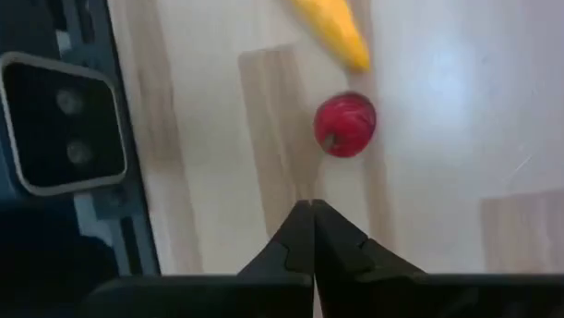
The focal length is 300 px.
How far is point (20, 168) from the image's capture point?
0.279 feet

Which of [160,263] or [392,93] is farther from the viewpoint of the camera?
[160,263]

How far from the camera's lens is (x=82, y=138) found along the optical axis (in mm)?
106

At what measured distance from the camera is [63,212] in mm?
139

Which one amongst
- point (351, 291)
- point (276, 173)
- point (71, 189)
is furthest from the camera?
point (276, 173)

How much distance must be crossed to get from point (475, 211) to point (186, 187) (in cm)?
12.1

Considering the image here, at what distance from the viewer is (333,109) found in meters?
0.109

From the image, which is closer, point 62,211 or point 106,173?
point 106,173

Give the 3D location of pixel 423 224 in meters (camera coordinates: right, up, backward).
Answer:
(0.057, -0.026, -0.120)

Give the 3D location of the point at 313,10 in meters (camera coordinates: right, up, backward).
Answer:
(0.011, 0.054, -0.108)

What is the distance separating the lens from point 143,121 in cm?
13.4

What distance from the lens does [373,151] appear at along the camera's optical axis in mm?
121

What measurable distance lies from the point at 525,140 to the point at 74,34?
190 millimetres

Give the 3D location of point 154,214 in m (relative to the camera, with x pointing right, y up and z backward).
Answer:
(-0.059, -0.026, -0.137)

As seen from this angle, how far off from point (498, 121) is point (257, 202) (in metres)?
0.101

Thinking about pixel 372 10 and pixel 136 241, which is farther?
pixel 136 241

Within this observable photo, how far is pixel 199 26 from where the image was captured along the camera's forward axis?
0.127 metres

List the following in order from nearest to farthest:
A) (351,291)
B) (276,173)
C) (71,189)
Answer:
(351,291), (71,189), (276,173)

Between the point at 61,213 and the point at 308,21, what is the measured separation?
0.462 feet

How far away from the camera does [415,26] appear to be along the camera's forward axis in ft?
0.376

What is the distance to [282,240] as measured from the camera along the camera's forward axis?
73 millimetres

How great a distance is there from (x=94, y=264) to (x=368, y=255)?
135 millimetres

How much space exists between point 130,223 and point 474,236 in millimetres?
147
